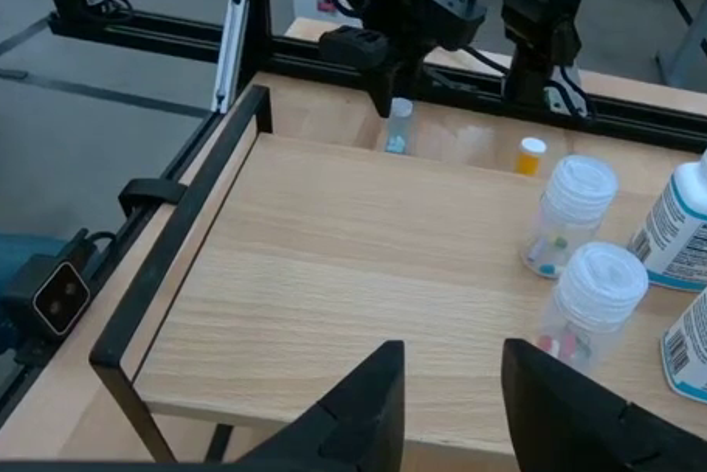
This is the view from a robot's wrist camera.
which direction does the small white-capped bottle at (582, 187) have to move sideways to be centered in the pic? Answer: Left
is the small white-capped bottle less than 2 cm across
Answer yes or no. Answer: No
